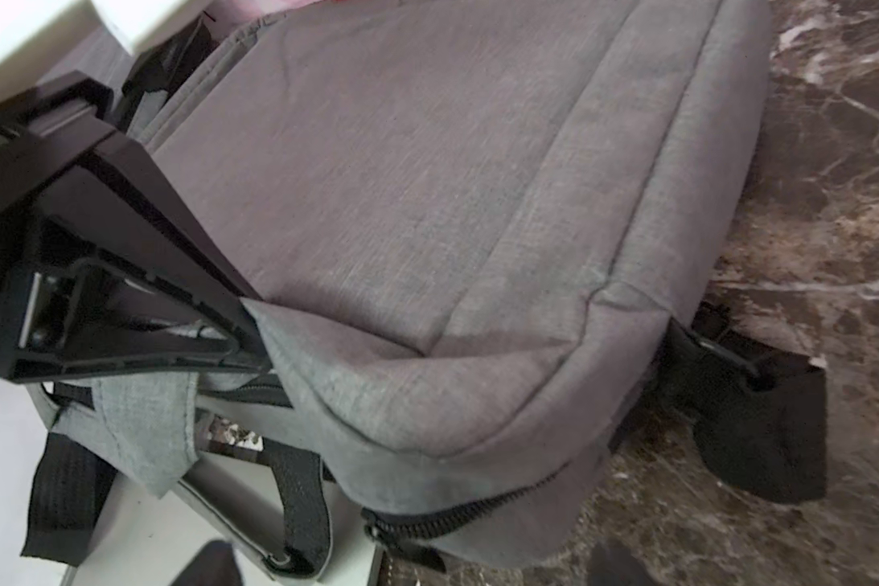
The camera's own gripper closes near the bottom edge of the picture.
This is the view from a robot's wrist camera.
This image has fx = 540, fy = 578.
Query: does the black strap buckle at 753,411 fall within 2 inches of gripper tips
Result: no
